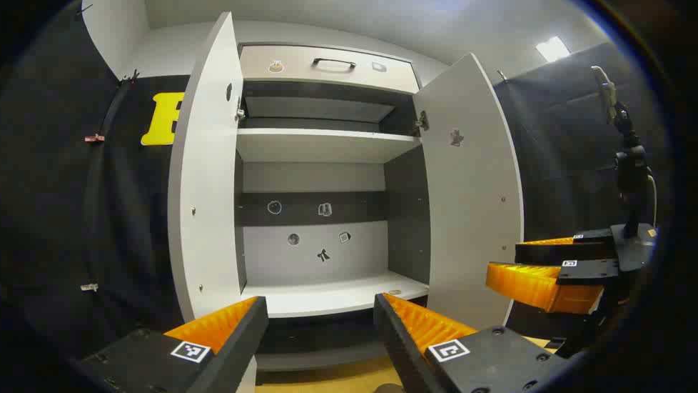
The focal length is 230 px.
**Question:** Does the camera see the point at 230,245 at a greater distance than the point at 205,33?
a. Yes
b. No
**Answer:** b

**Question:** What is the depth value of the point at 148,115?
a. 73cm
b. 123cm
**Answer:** a

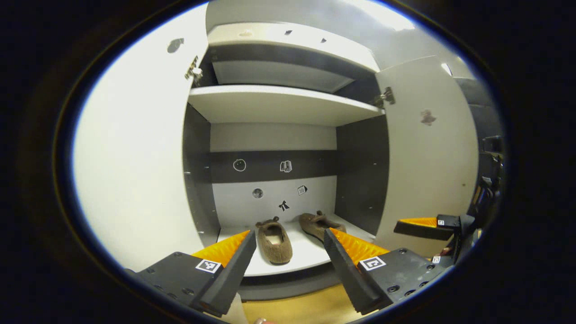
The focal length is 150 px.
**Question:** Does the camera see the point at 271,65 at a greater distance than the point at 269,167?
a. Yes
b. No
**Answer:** b

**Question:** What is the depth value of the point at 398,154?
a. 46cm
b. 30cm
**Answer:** b

